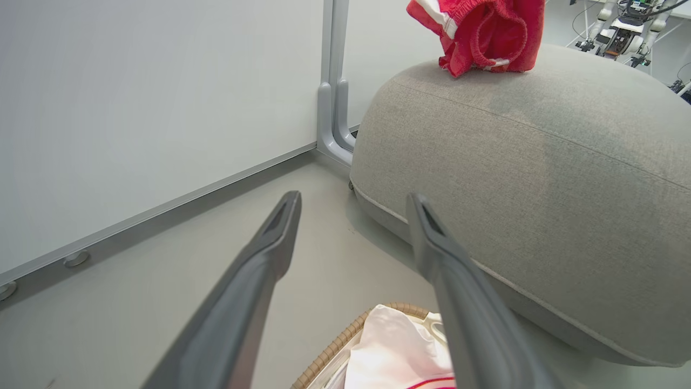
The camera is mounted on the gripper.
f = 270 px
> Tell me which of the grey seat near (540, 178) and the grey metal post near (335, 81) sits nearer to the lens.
grey seat
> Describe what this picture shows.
Two grey gripper fingers reach over a woven basket holding white cloth, beside a large grey upholstered seat with red fabric on top and white panels behind.
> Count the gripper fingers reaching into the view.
Two
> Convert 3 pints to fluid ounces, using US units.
48 US fluid ounces
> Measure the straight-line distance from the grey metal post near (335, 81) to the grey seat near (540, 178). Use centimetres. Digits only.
49.3
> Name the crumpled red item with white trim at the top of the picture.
A piece of red fabric, possibly clothing
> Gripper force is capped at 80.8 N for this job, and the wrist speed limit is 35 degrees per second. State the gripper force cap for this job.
80.8 N
